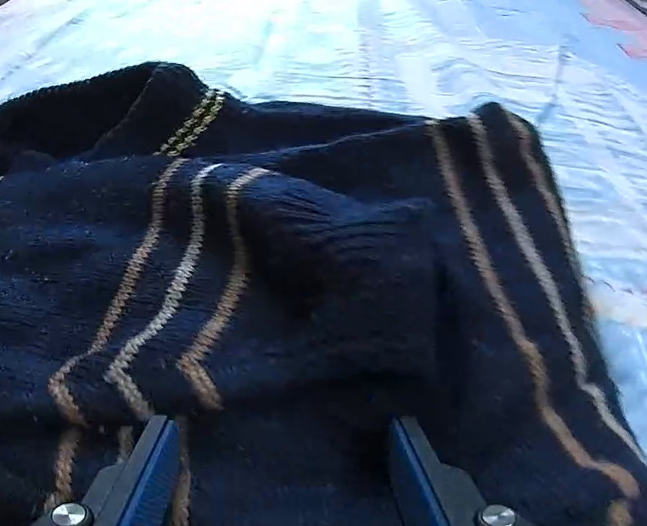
Can you tell how far the spot at (403,94) is from the camera? [inches] Tell me briefly.
=> The spot at (403,94) sits 10.8 inches from the camera.
How much distance lies between the spot at (472,224) and the navy sweater at (140,270), point to point? [inches] Answer in a sentence. It may not be in the frame, in which case answer 'NOT_FOUND'.
=> Taking depth into account, the spot at (472,224) and the navy sweater at (140,270) are 4.7 inches apart.
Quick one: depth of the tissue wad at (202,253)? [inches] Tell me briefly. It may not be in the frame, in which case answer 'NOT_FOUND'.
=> NOT_FOUND
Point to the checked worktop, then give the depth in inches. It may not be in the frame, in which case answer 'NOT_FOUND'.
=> NOT_FOUND
